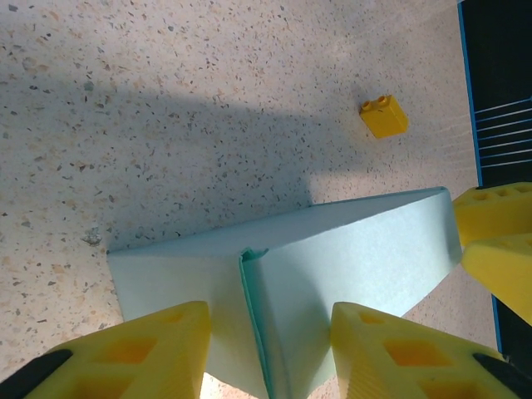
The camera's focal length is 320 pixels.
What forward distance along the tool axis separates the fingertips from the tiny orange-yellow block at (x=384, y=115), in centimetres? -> 24.7 centimetres more.
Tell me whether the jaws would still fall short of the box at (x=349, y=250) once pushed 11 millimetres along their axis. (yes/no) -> yes
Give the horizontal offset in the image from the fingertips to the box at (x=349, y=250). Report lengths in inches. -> 1.0 inches right.
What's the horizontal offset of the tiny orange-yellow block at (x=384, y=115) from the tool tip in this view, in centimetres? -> Approximately 10.8 centimetres right.
